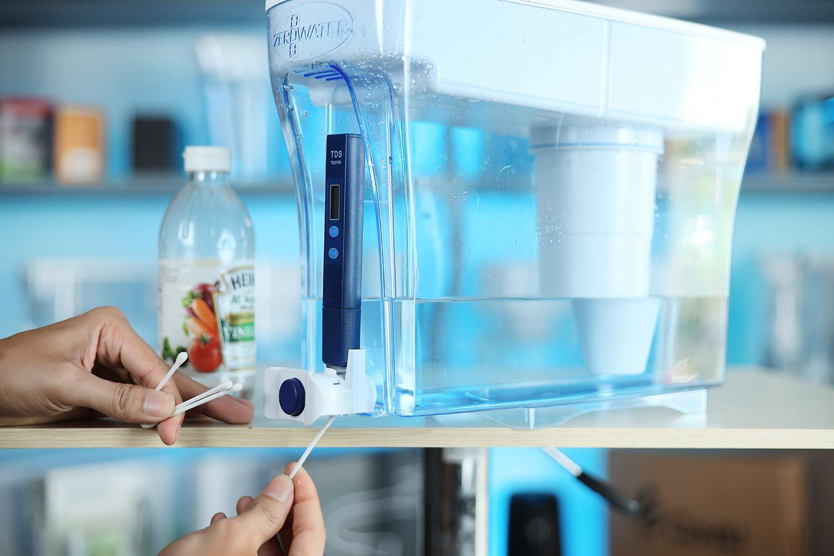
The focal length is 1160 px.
Prompt: What's the camera's distance to the cotton swab at pixel 202,398?
Response: ~76.1 cm

Prompt: For this image, determine the depth of the white filter cartridge.
Response: ~82.3 cm

Prompt: How far does the cotton swab at pixel 202,398 sit from the vinegar bottle at pixel 208,274?
Response: ~10.8 cm

Prompt: Please estimate how far the white filter cartridge at pixel 600,236 lies from the bottle label at pixel 208,313.
Response: ~28.5 cm

Prompt: I need the actual distance from pixel 621,346 to pixel 402,74, not the on-screen one.
Response: ~25.5 cm

Prompt: Compute the norm of the vector from pixel 689,99 to pixel 682,329.
Response: ~16.8 cm

Prompt: Would you say the vinegar bottle lies more than 100 cm from where the camera is?
Response: no

